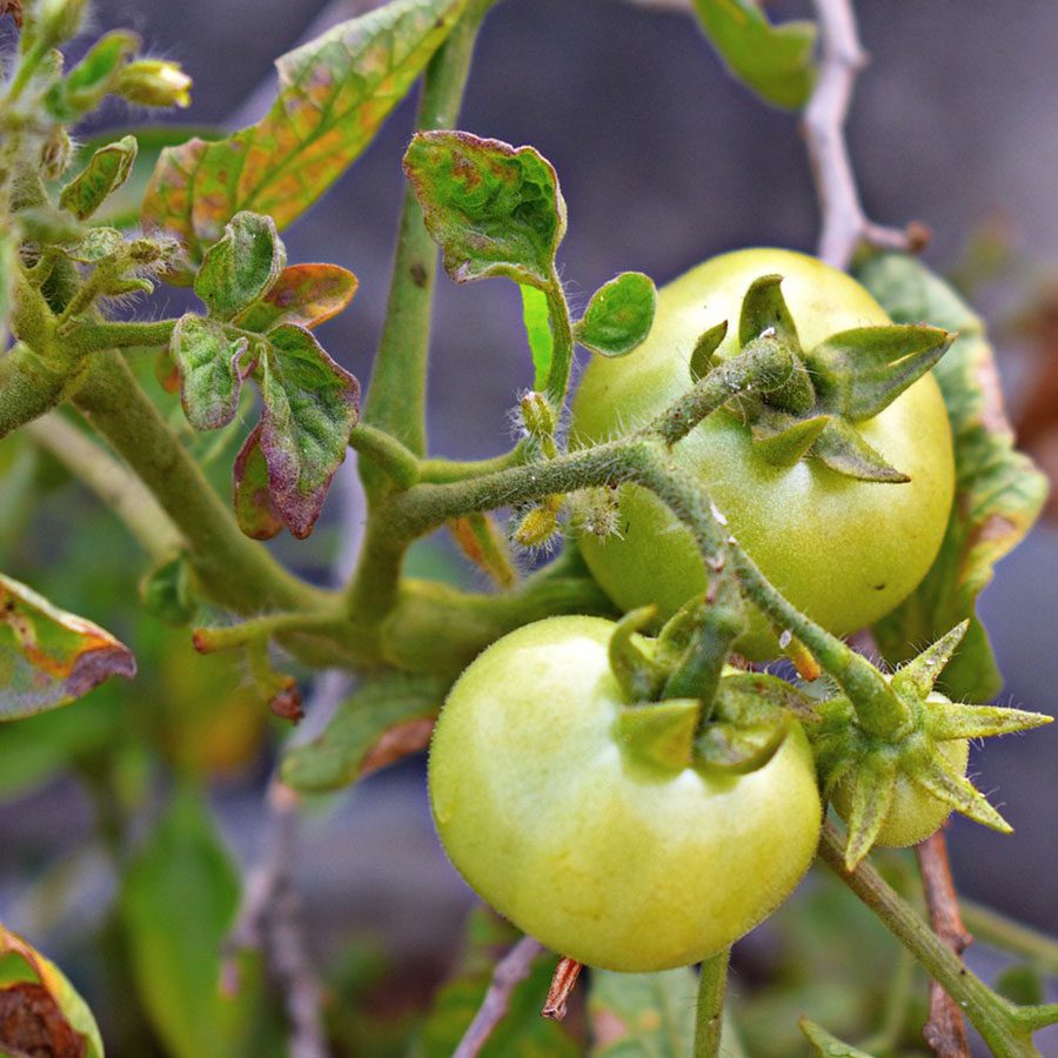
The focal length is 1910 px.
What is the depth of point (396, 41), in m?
0.273
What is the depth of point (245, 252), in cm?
22.4
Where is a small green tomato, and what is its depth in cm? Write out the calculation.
Pixel: (605, 811)
Edge pixels: (443, 712), (771, 910)
Size in the image = sqrt((771 - 443)**2 + (910 - 712)**2) = 383 px
Real size ~ 4.3 cm
Distance from the camera = focal length * real size / size in the image = 1910 * 4.3 / 383 = 21.4 cm
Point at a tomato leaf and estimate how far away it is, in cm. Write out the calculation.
Pixel: (979, 480)
Edge pixels: (944, 282), (976, 698)
Size in the image = sqrt((976 - 944)**2 + (698 - 282)**2) = 417 px
Real size ~ 6.5 cm
Distance from the camera = focal length * real size / size in the image = 1910 * 6.5 / 417 = 29.8 cm
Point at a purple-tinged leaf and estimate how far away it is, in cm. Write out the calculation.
Pixel: (305, 422)
Edge pixels: (302, 328), (302, 537)
Size in the image = 537 - 328 = 209 px
Real size ~ 2.5 cm
Distance from the camera = focal length * real size / size in the image = 1910 * 2.5 / 209 = 22.8 cm
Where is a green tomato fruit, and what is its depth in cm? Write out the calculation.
Pixel: (751, 493)
Edge pixels: (649, 337), (903, 598)
Size in the image = sqrt((903 - 649)**2 + (598 - 337)**2) = 364 px
Real size ~ 4.7 cm
Distance from the camera = focal length * real size / size in the image = 1910 * 4.7 / 364 = 24.7 cm
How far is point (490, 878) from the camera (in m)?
0.217
